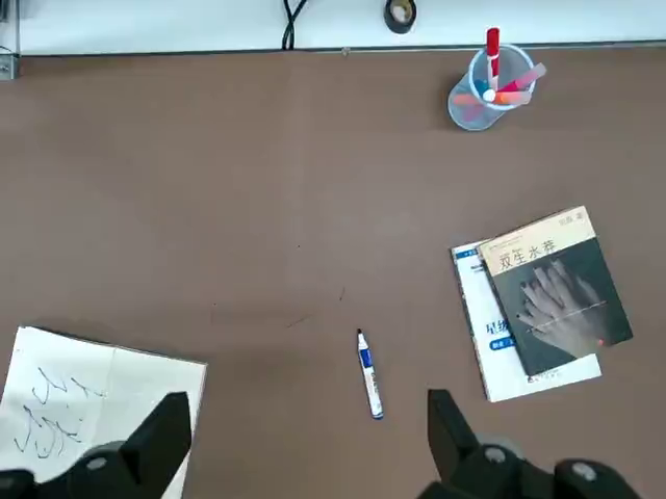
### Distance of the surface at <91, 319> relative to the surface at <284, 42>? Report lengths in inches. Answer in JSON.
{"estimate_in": 20}

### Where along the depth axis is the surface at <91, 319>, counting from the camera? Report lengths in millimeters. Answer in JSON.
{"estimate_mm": 607}

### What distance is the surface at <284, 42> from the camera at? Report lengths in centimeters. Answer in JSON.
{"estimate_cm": 62}

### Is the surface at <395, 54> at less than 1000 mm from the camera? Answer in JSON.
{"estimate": true}

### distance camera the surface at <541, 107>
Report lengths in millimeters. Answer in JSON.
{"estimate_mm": 623}

